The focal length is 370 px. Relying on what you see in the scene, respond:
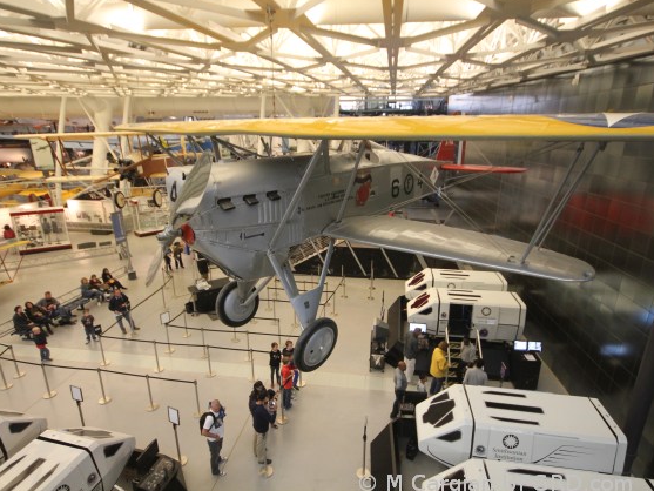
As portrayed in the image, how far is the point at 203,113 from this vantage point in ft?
80.4

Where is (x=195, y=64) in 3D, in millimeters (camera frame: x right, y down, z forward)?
(-3545, -4892, 9919)

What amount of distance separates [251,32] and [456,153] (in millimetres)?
9115

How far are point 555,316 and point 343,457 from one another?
17.6 ft

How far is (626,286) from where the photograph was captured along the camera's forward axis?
541cm

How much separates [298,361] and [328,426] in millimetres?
2029

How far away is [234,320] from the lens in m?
5.89

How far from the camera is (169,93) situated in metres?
20.9

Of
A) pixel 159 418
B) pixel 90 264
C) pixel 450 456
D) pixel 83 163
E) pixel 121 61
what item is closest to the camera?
pixel 450 456

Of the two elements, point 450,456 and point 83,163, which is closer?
point 450,456

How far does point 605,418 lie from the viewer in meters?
4.40

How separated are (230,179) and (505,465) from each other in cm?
430

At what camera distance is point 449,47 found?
13.0 metres

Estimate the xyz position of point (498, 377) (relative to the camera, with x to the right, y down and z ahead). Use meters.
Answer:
(3.32, 2.56, 7.04)

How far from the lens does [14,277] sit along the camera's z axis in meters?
11.9

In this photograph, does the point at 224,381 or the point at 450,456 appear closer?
the point at 450,456

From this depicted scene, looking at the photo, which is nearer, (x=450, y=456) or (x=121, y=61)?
(x=450, y=456)

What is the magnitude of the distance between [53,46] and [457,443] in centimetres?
957

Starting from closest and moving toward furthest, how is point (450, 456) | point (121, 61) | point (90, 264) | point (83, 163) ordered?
point (450, 456) → point (121, 61) → point (90, 264) → point (83, 163)

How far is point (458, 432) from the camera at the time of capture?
173 inches

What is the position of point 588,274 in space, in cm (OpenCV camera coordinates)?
(265, 29, 366)

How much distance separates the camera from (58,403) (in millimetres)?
6543

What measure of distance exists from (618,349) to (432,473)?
11.2 ft
